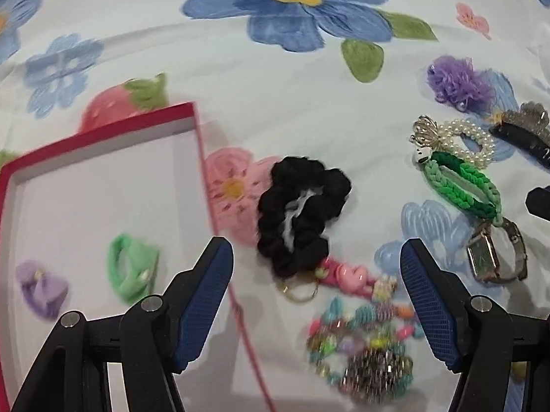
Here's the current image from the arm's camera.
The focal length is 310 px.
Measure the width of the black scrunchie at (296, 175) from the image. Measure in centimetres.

4.5 centimetres

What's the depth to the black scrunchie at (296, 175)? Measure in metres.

0.207 metres

